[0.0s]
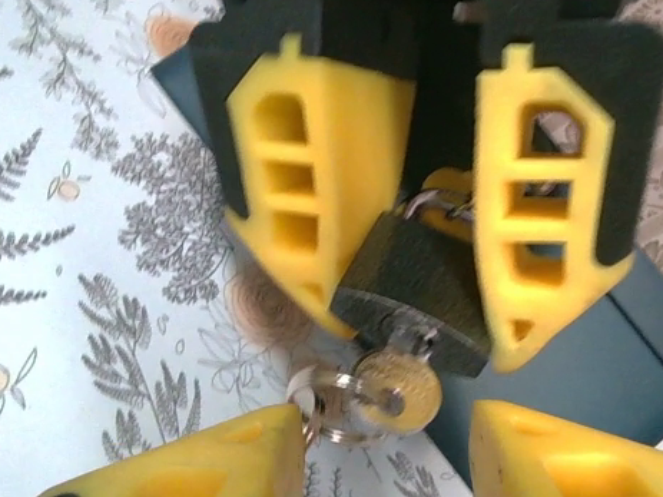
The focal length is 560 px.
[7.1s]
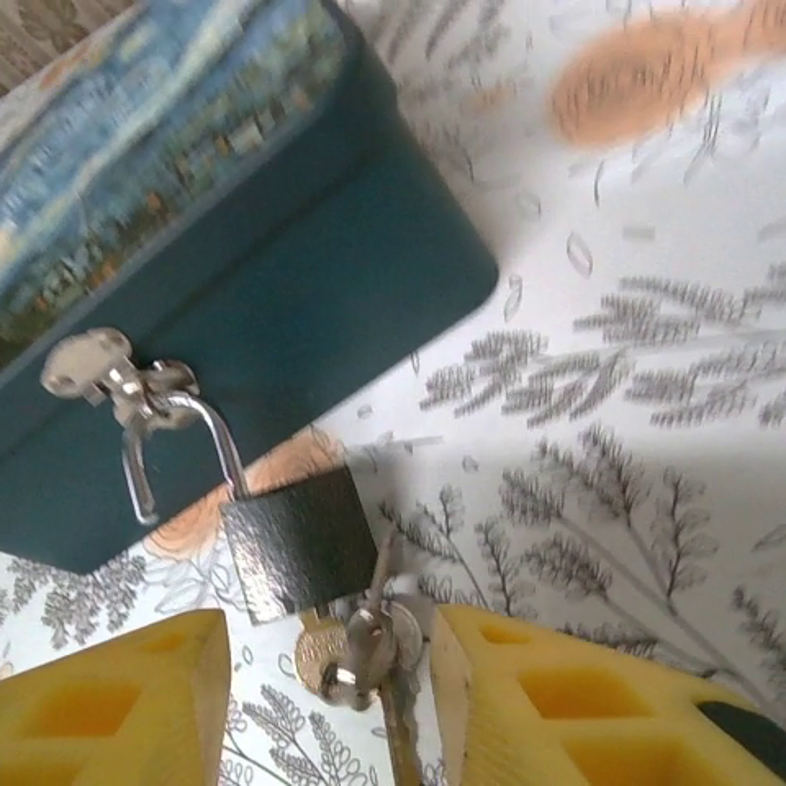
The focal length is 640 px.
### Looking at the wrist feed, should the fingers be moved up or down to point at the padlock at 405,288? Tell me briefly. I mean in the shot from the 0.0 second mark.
Up.

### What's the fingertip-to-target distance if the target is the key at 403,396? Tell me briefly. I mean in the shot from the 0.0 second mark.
0.8 centimeters in a straight line.

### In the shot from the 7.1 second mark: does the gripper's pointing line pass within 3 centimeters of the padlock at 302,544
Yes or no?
yes

